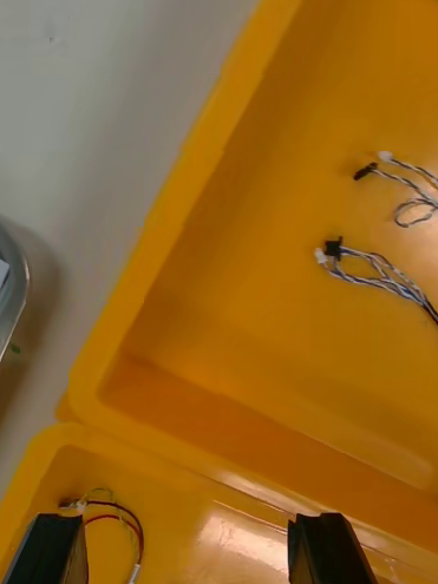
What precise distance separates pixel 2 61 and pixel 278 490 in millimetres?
288

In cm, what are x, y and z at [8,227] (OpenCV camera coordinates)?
(-12.9, -4.0, 27.9)

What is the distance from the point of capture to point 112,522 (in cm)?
34.5

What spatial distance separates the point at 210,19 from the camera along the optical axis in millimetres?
256

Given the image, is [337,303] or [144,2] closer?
[144,2]

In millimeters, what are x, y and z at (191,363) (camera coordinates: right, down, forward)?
(-18, 49, 313)

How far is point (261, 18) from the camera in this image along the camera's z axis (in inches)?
7.71

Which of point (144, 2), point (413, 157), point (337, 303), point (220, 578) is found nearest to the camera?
point (144, 2)

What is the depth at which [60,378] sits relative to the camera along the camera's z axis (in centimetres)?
31.1

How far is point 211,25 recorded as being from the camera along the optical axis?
25.6 cm

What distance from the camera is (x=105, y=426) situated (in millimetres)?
249

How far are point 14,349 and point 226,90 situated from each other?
8.38 inches

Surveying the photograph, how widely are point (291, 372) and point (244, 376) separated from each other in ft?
0.103

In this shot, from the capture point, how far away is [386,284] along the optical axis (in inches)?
11.94

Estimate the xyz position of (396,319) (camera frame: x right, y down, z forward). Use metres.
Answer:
(0.116, 0.018, 0.312)

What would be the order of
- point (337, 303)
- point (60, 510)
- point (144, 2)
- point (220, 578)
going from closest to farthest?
1. point (144, 2)
2. point (337, 303)
3. point (60, 510)
4. point (220, 578)

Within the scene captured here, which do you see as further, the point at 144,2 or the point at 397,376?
the point at 397,376

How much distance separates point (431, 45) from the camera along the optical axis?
266 millimetres

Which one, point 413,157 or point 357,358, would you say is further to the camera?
point 357,358

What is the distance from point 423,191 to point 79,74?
21.2 centimetres

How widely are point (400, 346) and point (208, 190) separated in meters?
0.165

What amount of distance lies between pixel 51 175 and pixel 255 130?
12.3 cm

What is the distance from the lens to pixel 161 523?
0.349m
